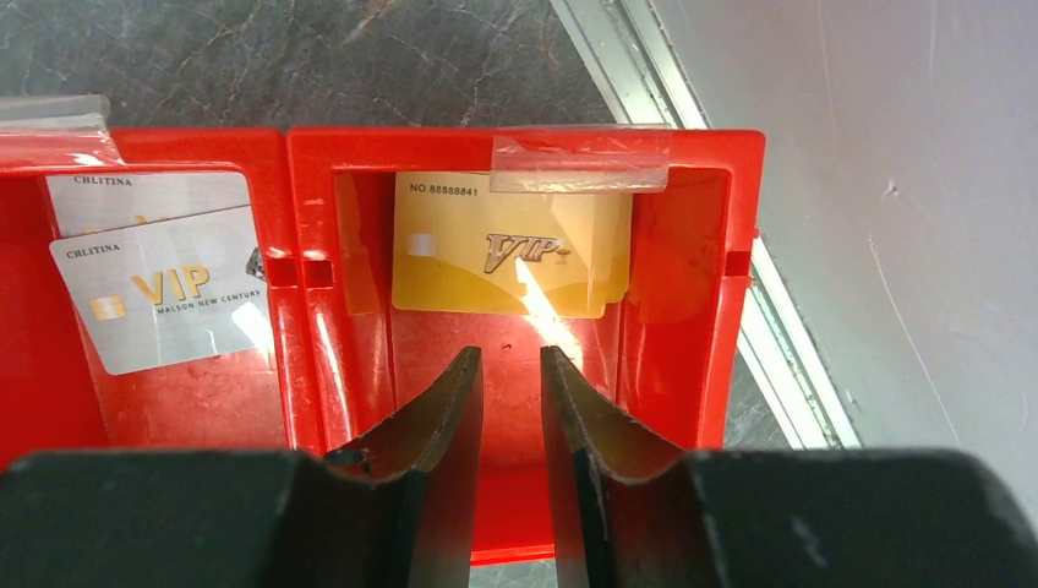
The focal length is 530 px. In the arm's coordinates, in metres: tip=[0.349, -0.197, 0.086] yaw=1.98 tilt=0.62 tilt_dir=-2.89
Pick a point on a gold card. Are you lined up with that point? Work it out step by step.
Gold card: at (506, 254)
Spot straight below the gripper: (496, 296)
Error right in the picture: about 0.004 m
Error up in the picture: about 0.017 m
Picture right, in the arm's axes = (cos(yaw), sin(yaw)) = (cos(1.98), sin(1.98)) = (-0.398, 0.917)
Picture up, in the arm's axes = (-sin(yaw), cos(yaw)) = (-0.917, -0.398)
Move = error right * picture right + error up * picture up = 0.004 * (-0.398, 0.917) + 0.017 * (-0.917, -0.398) = (-0.017, -0.003) m
Goal = tip + move = (0.349, -0.197) + (-0.017, -0.003) = (0.332, -0.200) m
Length of the move = sqrt((-0.017)^2 + (-0.003)^2) = 0.017 m
Lined up (within 0.02 m)? 0.017 < 0.02, so yes
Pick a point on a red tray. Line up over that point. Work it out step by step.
Red tray: at (654, 352)
Spot straight below the gripper: (496, 296)
Error right in the picture: about 0.055 m
Error up in the picture: about -0.015 m
Picture right, in the arm's axes = (cos(yaw), sin(yaw)) = (cos(1.98), sin(1.98)) = (-0.398, 0.917)
Picture up, in the arm's axes = (-sin(yaw), cos(yaw)) = (-0.917, -0.398)
Move = error right * picture right + error up * picture up = 0.055 * (-0.398, 0.917) + (-0.015) * (-0.917, -0.398) = (-0.008, 0.056) m
Goal = tip + move = (0.349, -0.197) + (-0.008, 0.056) = (0.341, -0.141) m
Length of the move = sqrt((-0.008)^2 + 0.056^2) = 0.057 m
Lined up already (within 0.02 m)? 0.057 >= 0.02, so no
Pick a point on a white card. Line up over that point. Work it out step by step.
White card: at (167, 288)
Spot straight below the gripper: (496, 296)
Error right in the picture: about -0.123 m
Error up in the picture: about 0.008 m
Picture right, in the arm's axes = (cos(yaw), sin(yaw)) = (cos(1.98), sin(1.98)) = (-0.398, 0.917)
Picture up, in the arm's axes = (-sin(yaw), cos(yaw)) = (-0.917, -0.398)
Move = error right * picture right + error up * picture up = -0.123 * (-0.398, 0.917) + 0.008 * (-0.917, -0.398) = (0.042, -0.116) m
Goal = tip + move = (0.349, -0.197) + (0.042, -0.116) = (0.391, -0.313) m
Length of the move = sqrt(0.042^2 + (-0.116)^2) = 0.123 m
Lined up already (within 0.02 m)? 0.123 >= 0.02, so no
